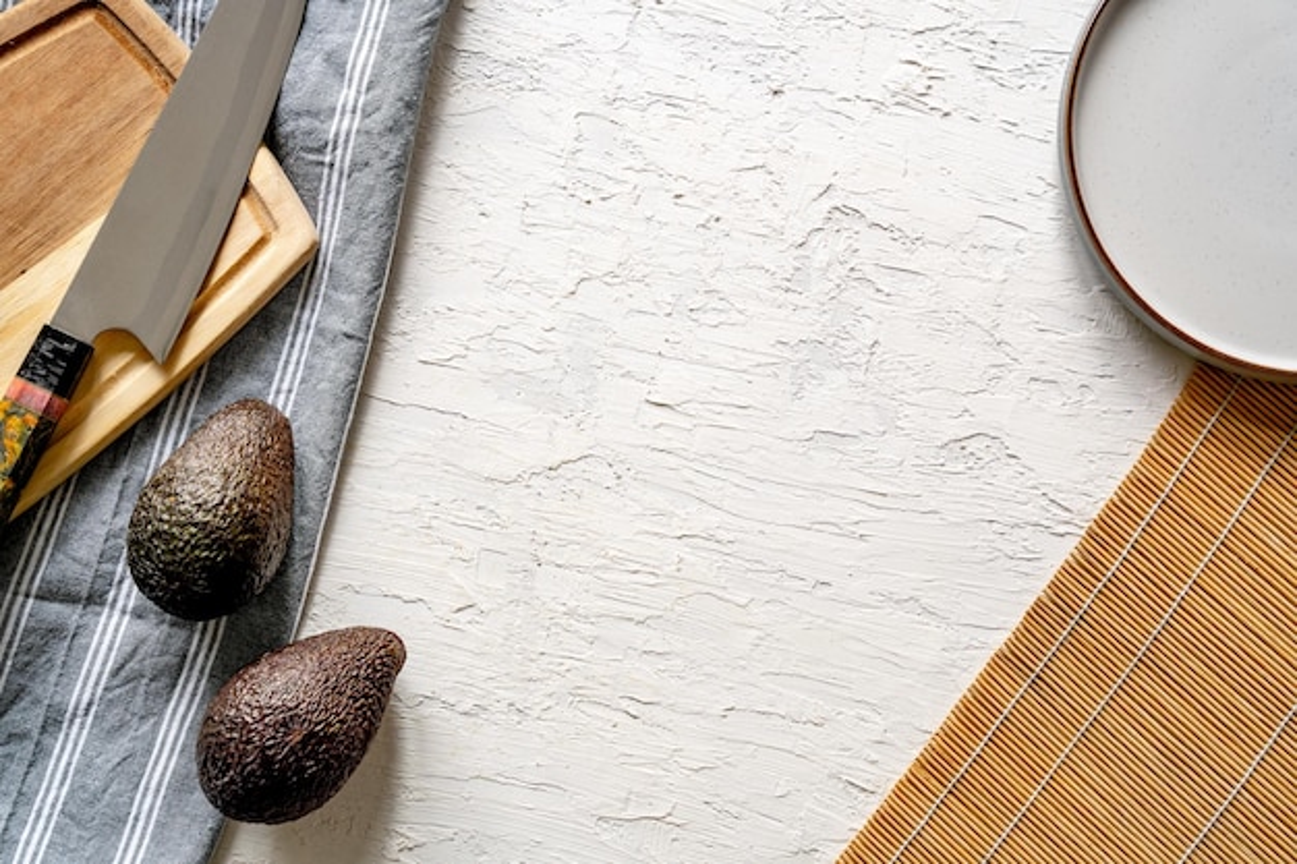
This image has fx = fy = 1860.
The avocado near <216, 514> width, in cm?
About 6.6 centimetres.
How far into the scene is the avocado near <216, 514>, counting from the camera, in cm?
I'd estimate 78.2 centimetres.
